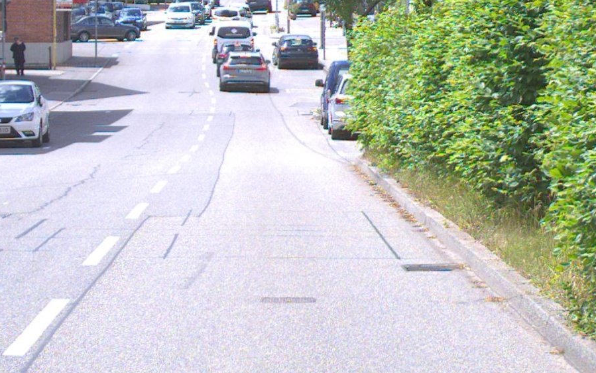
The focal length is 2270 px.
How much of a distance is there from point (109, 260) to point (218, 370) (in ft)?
22.8

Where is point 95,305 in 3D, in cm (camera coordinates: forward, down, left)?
(1525, 79, 135)

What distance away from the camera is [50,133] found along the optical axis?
4862 centimetres

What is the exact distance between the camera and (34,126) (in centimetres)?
4826

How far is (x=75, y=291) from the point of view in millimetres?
16283

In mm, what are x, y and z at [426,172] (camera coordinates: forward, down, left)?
(29812, -183, -1691)

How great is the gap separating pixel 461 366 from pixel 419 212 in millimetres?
13294

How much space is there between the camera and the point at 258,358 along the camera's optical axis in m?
12.4

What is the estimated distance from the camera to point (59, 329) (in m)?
13.8

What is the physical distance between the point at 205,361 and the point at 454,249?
7727mm

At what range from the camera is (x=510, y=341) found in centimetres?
1329

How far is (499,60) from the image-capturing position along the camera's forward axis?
19280 mm

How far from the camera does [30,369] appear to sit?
12.1 metres

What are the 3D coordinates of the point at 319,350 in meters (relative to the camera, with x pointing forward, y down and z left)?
(12.80, 0.92, -0.12)

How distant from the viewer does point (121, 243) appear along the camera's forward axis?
2034cm
